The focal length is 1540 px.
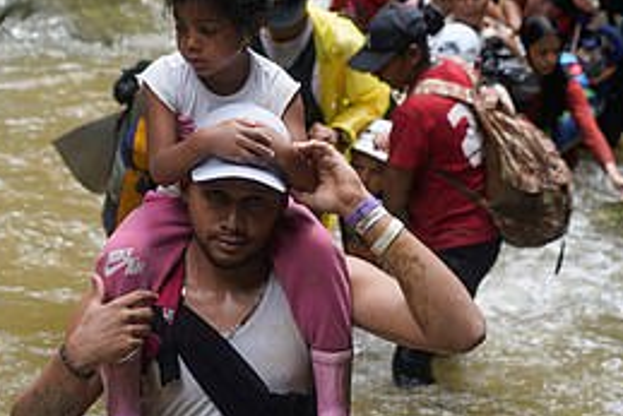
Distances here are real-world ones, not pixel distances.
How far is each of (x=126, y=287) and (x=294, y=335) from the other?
334 mm

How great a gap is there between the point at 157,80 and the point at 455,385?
2.88 meters

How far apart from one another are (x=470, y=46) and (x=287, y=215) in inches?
145

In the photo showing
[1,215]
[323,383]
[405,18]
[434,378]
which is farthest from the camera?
[1,215]

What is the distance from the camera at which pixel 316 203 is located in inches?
116

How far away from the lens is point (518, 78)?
21.5 ft

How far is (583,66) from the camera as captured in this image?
28.3ft

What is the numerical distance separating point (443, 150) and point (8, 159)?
4.35 metres

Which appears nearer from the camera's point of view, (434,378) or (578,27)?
(434,378)

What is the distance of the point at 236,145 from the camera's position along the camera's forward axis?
9.23 feet

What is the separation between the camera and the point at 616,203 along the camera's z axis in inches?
350

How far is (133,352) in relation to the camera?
276cm

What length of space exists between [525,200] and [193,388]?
2.97 m

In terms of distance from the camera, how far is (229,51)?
361cm

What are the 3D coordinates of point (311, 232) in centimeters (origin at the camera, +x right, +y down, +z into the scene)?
(0, 5, 296)

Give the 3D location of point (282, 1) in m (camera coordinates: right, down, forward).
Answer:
(-0.10, -0.73, 5.39)

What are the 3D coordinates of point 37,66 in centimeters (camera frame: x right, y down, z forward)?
(-206, -107, 1146)

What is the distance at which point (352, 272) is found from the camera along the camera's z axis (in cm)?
316

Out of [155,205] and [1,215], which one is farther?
[1,215]

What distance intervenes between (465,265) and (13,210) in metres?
3.48

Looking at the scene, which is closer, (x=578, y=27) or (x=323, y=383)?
(x=323, y=383)

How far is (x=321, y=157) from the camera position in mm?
2932

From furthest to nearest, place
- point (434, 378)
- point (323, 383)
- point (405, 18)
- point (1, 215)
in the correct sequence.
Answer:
point (1, 215) → point (434, 378) → point (405, 18) → point (323, 383)
